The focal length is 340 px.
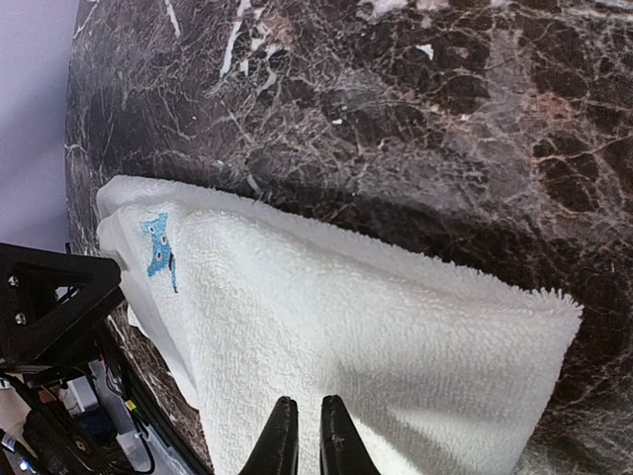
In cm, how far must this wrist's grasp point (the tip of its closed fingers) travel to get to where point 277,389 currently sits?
2.3

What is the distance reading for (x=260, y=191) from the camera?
0.425ft

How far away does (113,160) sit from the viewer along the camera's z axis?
24.6 centimetres

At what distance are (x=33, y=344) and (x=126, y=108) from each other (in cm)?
17.3

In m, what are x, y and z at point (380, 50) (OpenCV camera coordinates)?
(0.021, -0.054, 0.086)

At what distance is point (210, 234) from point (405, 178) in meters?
0.071

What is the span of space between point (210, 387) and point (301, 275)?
70 millimetres

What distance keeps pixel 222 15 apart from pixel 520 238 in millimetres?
147

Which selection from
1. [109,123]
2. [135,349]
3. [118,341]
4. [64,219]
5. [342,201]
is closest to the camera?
[342,201]

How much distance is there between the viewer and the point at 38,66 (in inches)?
13.55

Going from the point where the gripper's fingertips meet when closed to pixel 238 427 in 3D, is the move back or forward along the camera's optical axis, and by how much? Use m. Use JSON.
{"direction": "forward", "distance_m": 0.031}

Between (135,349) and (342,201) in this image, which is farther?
(135,349)

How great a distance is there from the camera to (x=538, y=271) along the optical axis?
70 millimetres

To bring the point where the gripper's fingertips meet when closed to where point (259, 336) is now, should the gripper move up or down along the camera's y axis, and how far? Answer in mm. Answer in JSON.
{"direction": "up", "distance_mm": 18}

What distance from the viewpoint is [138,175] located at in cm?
20.9

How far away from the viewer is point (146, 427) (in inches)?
14.15

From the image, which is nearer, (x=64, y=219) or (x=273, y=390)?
(x=273, y=390)

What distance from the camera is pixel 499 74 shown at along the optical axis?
6.7 centimetres

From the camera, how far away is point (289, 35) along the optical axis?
0.348 ft

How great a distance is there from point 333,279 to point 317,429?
0.056 m

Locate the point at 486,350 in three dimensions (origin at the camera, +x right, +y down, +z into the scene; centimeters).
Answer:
(4.4, 2.8, 7.2)

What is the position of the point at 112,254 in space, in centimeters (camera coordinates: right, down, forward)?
(-11.1, 0.9, 17.2)

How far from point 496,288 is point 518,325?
0.037 feet

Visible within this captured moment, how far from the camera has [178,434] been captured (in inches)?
10.81

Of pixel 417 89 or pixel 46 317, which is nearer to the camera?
pixel 417 89

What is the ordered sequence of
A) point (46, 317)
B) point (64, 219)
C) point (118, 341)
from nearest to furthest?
point (46, 317) < point (118, 341) < point (64, 219)

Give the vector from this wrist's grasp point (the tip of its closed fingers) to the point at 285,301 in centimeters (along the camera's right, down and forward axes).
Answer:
(-0.7, -3.2, 1.2)
